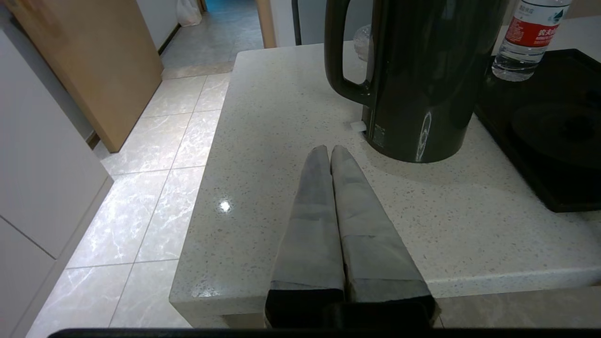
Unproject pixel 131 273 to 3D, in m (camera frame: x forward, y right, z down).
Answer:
(1.277, -0.702, 0.412)

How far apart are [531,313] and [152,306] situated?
1363 millimetres

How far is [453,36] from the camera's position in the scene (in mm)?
294

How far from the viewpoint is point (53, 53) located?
148.6 centimetres

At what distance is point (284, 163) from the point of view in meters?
0.41

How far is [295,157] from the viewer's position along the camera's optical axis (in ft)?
1.38

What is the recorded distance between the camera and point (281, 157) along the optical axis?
0.42 m

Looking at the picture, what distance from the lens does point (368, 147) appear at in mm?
431

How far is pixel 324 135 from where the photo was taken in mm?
456

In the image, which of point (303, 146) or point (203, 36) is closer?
point (303, 146)

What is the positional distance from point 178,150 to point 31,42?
0.83 meters

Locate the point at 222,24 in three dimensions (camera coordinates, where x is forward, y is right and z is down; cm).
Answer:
(381.3, -97.4, -186.0)

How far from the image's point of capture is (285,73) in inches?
24.37

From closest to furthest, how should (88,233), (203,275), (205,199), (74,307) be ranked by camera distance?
(203,275), (205,199), (74,307), (88,233)

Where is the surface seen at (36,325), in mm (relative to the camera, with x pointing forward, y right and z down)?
(1156, -987, 563)

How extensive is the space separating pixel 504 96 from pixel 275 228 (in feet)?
1.42

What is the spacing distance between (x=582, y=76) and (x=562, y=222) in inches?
14.10

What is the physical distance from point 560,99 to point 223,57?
9.806 feet

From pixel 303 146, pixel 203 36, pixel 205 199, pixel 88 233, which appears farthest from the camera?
pixel 203 36

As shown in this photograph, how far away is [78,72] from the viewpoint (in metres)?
1.64

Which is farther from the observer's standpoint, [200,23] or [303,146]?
[200,23]

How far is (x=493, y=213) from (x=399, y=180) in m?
0.11

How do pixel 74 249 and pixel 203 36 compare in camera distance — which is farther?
pixel 203 36
